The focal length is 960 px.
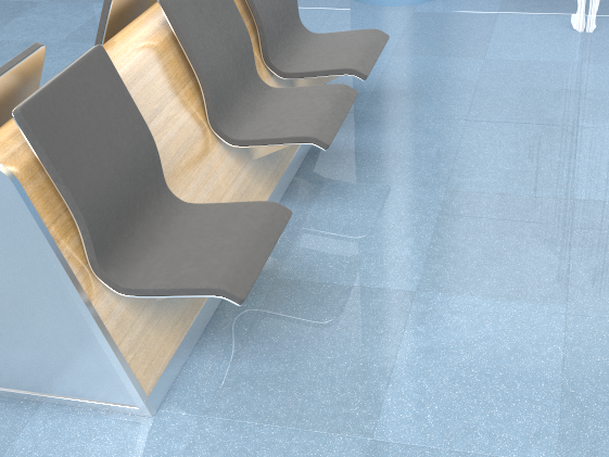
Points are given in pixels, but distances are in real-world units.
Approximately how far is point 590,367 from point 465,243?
784mm

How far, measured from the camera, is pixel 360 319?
3098 mm

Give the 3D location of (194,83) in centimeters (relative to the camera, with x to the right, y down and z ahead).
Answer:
(-39, -51, 342)

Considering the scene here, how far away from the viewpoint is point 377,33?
14.0ft

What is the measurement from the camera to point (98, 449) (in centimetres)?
264

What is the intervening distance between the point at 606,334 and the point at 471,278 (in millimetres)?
507

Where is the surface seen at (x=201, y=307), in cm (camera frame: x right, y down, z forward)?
(-33, 26, 312)

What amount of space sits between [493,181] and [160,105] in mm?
1428

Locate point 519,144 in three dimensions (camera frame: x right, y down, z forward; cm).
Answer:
(92, -36, 415)

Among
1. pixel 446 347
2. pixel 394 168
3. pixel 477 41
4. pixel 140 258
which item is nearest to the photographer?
pixel 140 258

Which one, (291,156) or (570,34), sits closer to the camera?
(291,156)

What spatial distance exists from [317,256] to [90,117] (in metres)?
1.07

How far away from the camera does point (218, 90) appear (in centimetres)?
344

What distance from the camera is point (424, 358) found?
2.90 metres

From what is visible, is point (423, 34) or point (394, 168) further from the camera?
point (423, 34)

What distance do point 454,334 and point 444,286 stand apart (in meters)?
0.28

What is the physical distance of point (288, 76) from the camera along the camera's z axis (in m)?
3.99

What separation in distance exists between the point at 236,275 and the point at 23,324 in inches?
24.5

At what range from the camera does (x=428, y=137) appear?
4.26m

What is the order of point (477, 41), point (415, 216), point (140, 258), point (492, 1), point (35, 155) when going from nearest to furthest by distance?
point (35, 155) → point (140, 258) → point (415, 216) → point (477, 41) → point (492, 1)

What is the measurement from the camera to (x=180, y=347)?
9.68ft

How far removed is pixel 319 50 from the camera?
4.17m
